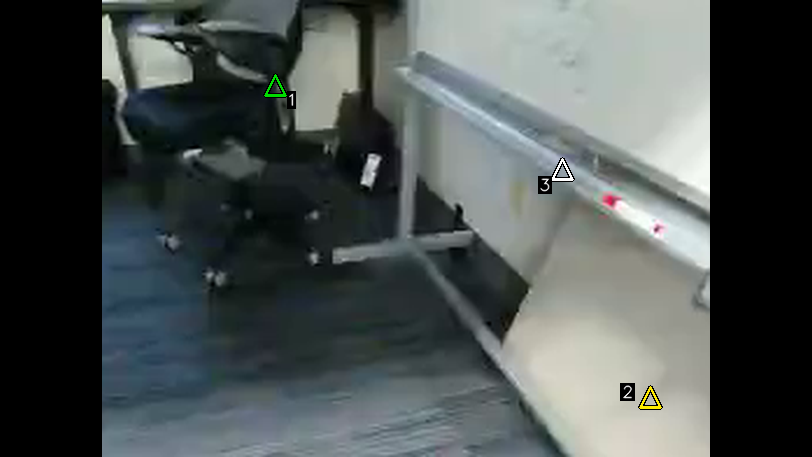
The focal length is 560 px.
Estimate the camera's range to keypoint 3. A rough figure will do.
Approximately 109 cm.
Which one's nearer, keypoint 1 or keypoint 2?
Keypoint 2, it seems.
